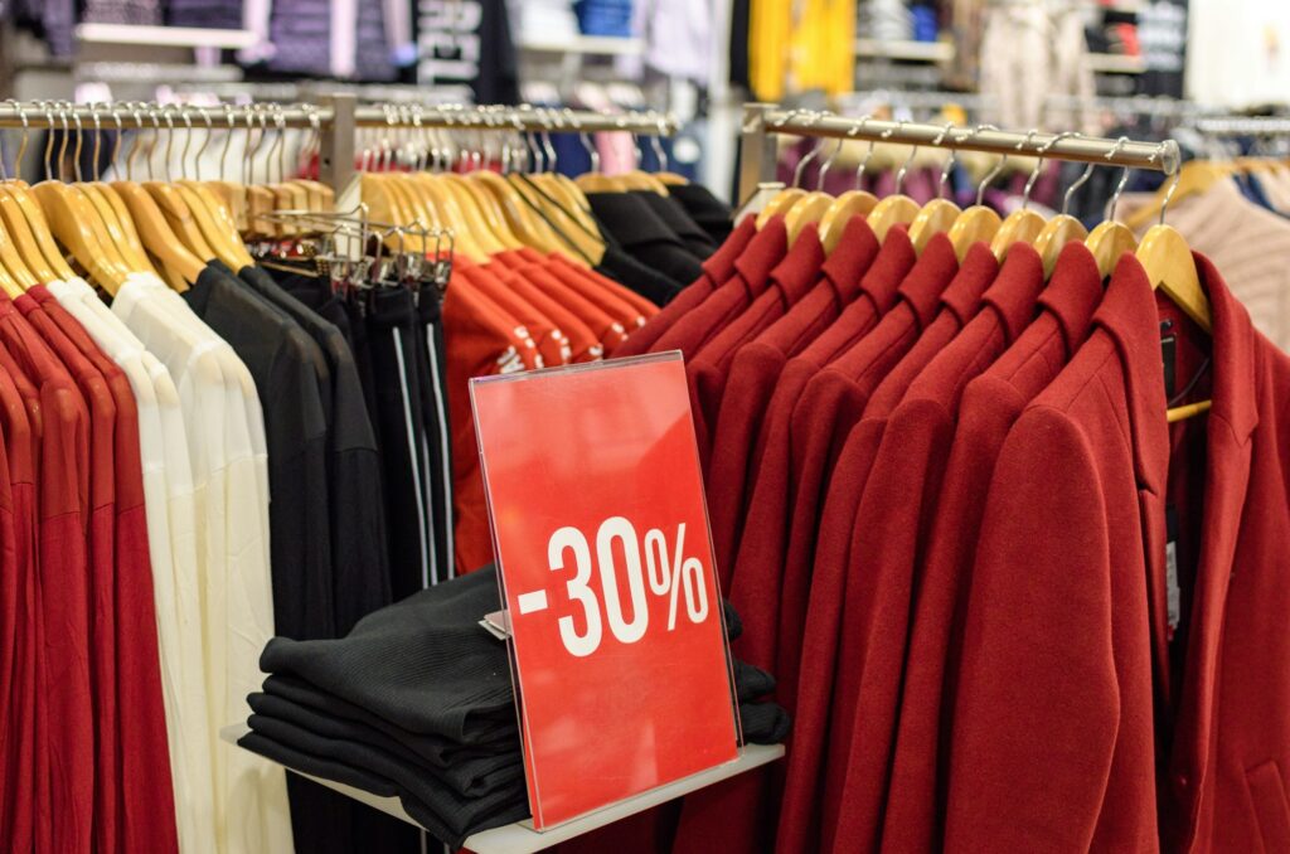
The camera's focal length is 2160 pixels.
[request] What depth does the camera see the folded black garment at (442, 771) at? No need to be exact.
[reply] ~5 feet
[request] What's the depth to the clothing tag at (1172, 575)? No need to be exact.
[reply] ~6 feet
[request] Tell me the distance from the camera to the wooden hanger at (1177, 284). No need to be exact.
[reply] ~6 feet
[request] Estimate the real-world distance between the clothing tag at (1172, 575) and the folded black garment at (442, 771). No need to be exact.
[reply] ~2 feet
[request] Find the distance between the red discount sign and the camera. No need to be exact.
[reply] ~5 feet
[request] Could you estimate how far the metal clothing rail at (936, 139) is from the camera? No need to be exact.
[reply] ~6 feet
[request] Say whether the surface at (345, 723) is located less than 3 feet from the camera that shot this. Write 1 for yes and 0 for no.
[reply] 0
